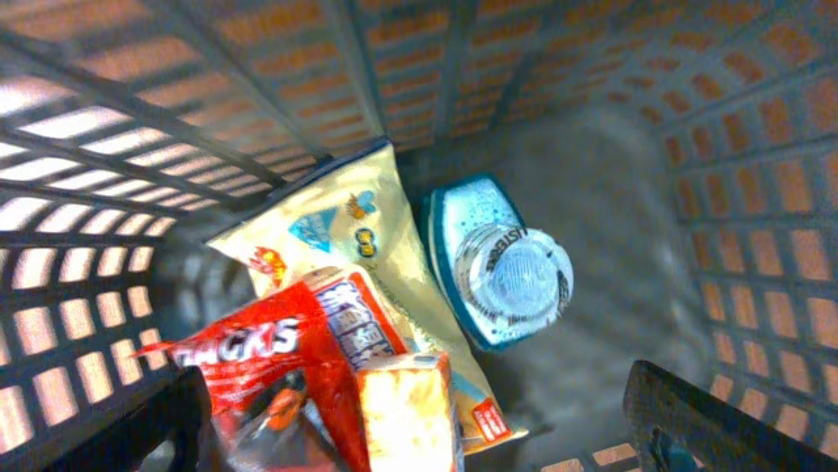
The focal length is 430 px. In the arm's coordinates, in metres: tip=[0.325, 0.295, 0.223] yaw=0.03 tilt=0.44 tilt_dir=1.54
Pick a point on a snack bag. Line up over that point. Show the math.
Snack bag: pixel (338, 223)
Spot straight below the gripper: (411, 288)
Offset right in the image ≈ -0.042 m
Offset up in the image ≈ 0.038 m
Image right, in the arm's axes = (cos(yaw), sin(yaw)) = (cos(0.03), sin(0.03)) = (1.000, 0.030)
Image up, in the arm's axes = (-sin(yaw), cos(yaw)) = (-0.030, 1.000)
Move = offset right * image right + offset up * image up = -0.042 * (1.000, 0.030) + 0.038 * (-0.030, 1.000) = (-0.043, 0.037) m
New position = tip + move = (0.325, 0.295) + (-0.043, 0.037) = (0.282, 0.332) m
Length of the move = sqrt((-0.043)^2 + 0.037^2) = 0.057 m
Lined up to begin with (within 0.02 m)? 0.057 >= 0.02, so no
